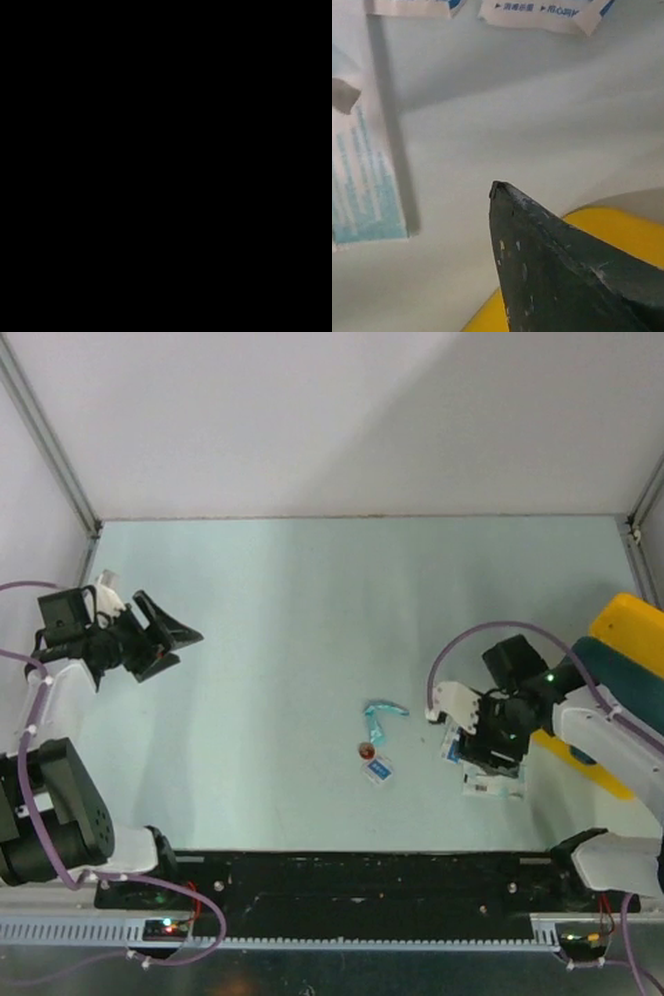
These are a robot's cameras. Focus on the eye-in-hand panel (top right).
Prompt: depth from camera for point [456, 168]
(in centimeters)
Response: about 18.4 cm

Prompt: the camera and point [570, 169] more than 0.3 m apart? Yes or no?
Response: no

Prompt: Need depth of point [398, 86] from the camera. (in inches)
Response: about 6.2 in

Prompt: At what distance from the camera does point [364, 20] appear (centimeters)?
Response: about 13.9 cm

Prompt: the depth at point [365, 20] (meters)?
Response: about 0.139 m

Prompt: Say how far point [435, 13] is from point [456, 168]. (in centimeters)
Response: about 6.0 cm

